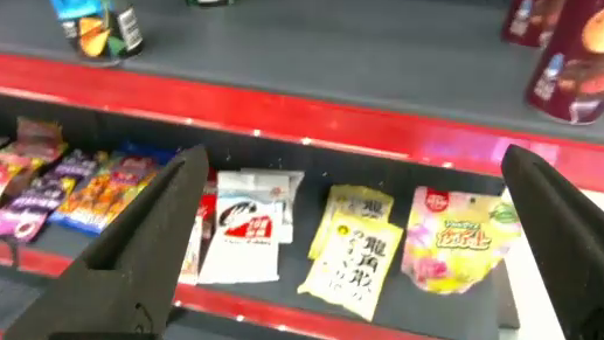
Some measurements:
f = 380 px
From the viewpoint of this photo, pixel (111, 99) is 39 cm away.
The distance between the lens and pixel (495, 16) is 50 cm.
Measured from the camera, pixel (71, 94) is 41 cm away.
Going straight from pixel (263, 184) to pixel (111, 99) covers 40 cm.
Pixel (196, 15) appears at a camera distance of 49 cm.
The distance between the lens and pixel (444, 306) is 64 cm.
Along the camera's viewing axis, pixel (263, 184) is 77 cm out.
